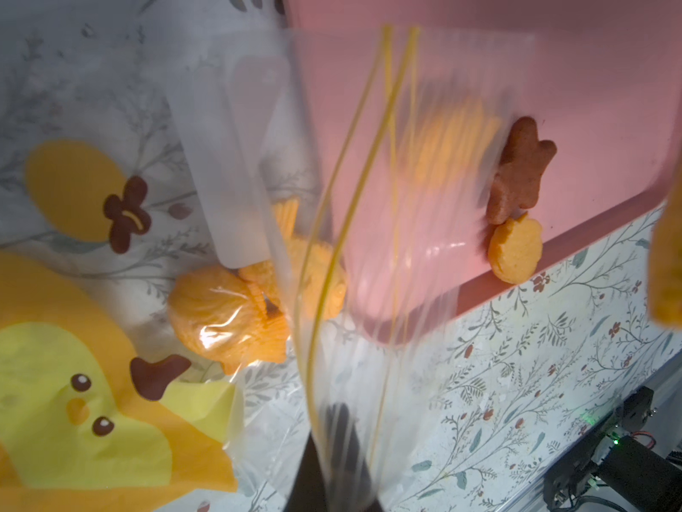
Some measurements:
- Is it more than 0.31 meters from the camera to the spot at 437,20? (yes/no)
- no
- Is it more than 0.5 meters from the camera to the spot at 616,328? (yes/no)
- no
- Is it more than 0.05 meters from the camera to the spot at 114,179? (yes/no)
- yes
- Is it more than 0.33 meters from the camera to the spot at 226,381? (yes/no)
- no
